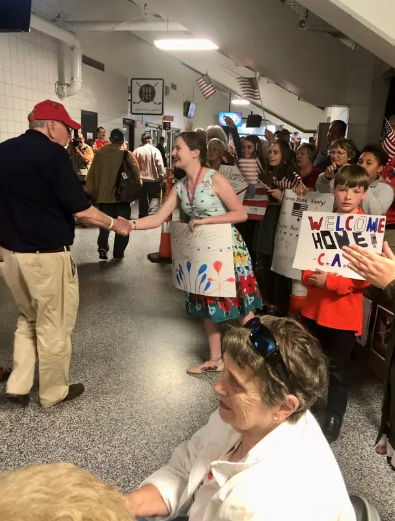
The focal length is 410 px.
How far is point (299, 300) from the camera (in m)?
3.338
